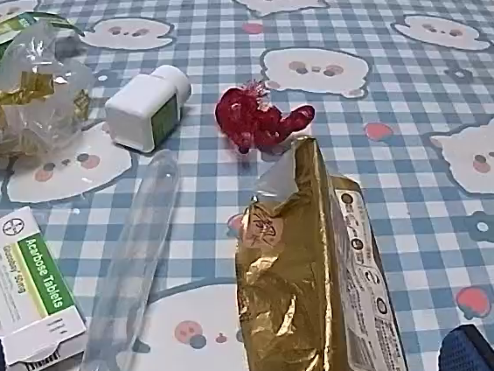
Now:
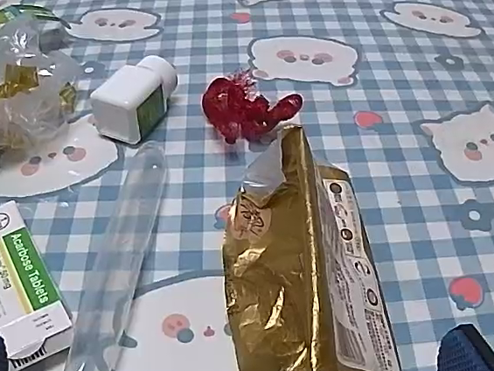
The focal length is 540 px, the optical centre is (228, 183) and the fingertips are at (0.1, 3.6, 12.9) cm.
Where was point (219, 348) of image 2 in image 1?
[231, 354]
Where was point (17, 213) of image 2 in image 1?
[31, 219]
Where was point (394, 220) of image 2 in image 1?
[404, 231]
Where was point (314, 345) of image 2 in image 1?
[327, 352]
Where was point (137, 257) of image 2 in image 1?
[151, 264]
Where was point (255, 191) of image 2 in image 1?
[268, 200]
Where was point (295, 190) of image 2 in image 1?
[307, 200]
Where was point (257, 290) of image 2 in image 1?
[269, 298]
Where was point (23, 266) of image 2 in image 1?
[37, 271]
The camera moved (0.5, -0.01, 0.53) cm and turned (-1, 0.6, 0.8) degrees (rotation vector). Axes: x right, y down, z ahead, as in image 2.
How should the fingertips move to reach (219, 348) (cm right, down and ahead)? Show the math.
In image 1: (231, 354)
Lens distortion: small
Corrected for the turn = (231, 354) rotated by (1, -0.6, -0.8) degrees = (228, 344)
Shift in x = 228 - 219 = 9 px, too small to triangulate
Depth by eye: about 29.0 cm
Right of the camera: about -0.5 cm
Down from the camera: about 9.2 cm
From the fingertips = (right, down, depth) - fingertips = (-0.5, 9.2, 29.0) - (0.1, 3.6, 12.9) = (-0.6, 5.6, 16.1) cm
If I closed now, would that point be between the fingertips? no
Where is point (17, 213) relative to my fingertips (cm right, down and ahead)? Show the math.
In image 1: (31, 219)
Lens distortion: too large to triangulate
Depth by eye: about 33.3 cm
Right of the camera: about -13.8 cm
Down from the camera: about 2.0 cm
From the fingertips = (right, down, depth) - fingertips = (-13.8, 2.0, 33.3) - (0.1, 3.6, 12.9) = (-13.9, -1.6, 20.4) cm
If I closed now, would that point be between the fingertips? no
